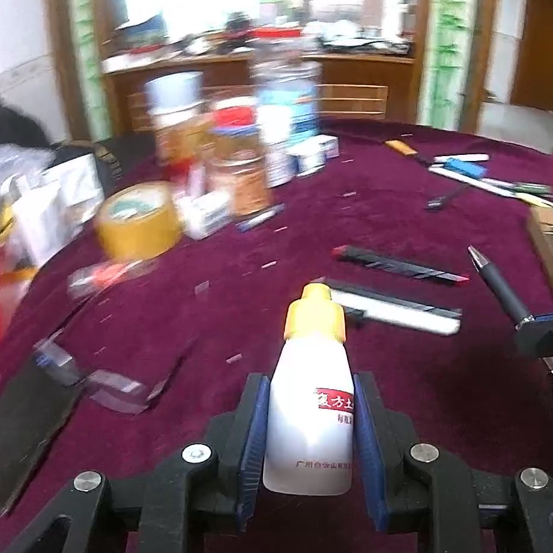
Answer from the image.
Which object, the maroon table at x=448, y=205 or the white bottle at x=307, y=421, has more distance to the camera?
A: the white bottle B: the maroon table
-> B: the maroon table
The maroon table at x=448, y=205 to the white bottle at x=307, y=421, how far?
A: 492 mm B: 225 mm
-> A: 492 mm
What's the grasp width for the white bottle at x=307, y=421?
A: 25 mm B: 47 mm
-> A: 25 mm
